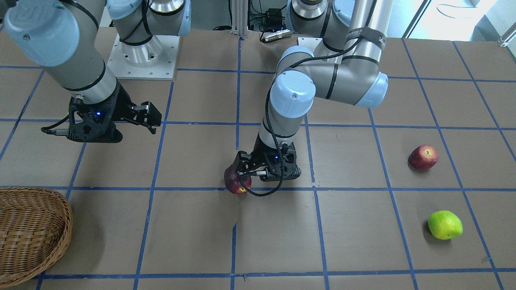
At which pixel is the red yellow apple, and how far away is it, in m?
(423, 157), 0.868 m
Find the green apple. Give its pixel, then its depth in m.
(444, 225), 0.758 m
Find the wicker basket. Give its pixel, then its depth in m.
(36, 224), 0.755 m
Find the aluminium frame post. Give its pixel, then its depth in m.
(239, 7), 1.088 m
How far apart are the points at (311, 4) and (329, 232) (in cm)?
69.5
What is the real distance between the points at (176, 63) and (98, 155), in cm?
44.8
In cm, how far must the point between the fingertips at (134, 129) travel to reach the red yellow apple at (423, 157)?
82.8
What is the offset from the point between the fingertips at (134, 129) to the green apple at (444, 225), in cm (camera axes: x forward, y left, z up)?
11.9, -78.3, -25.1
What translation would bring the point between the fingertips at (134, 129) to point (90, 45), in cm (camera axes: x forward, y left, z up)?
-23.8, -4.3, 10.6
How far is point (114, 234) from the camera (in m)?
0.770
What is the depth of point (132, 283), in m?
0.713
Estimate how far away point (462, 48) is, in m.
1.219
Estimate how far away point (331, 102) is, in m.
1.038
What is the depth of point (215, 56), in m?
1.128
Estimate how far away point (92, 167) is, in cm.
86.6
